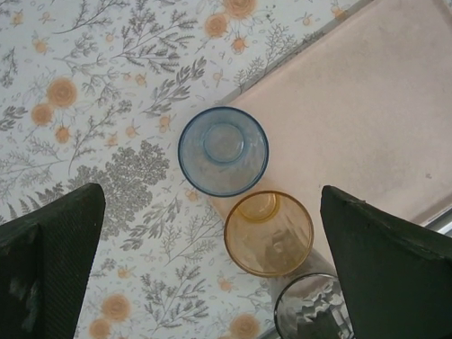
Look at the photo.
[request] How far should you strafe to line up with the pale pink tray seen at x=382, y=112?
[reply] Roughly 21.9cm right.
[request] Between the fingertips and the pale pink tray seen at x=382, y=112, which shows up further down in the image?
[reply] In the image, the fingertips appear further down.
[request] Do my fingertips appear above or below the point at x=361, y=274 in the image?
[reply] In the image, the fingertips are above the point at x=361, y=274.
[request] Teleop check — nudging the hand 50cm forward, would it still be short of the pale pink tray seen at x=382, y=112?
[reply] No.
